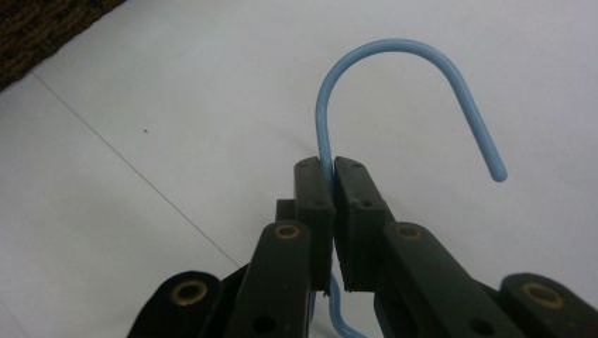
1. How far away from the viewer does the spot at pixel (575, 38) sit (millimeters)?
196 millimeters from the camera.
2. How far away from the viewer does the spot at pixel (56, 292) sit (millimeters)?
159 millimeters from the camera.
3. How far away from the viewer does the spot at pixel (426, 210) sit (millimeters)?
162 millimeters from the camera.
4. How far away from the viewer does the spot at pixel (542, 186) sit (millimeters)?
163 millimeters from the camera.
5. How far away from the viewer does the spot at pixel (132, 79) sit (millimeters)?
206 millimeters from the camera.
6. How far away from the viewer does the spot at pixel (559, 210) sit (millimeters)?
158 millimeters from the camera.
